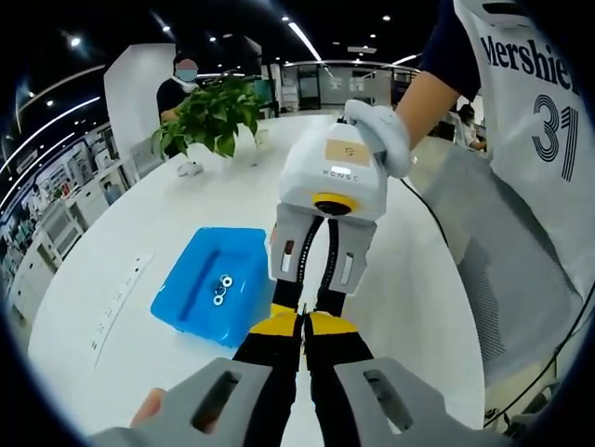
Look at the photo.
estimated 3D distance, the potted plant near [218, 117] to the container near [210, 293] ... 42.9 centimeters
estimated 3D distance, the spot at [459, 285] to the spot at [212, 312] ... 36.6 centimeters
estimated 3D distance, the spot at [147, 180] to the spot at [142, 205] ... 33.3 centimeters
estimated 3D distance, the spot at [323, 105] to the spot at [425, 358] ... 689.5 centimeters
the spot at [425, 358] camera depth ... 15.8 centimeters
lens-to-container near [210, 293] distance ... 25.5 centimeters
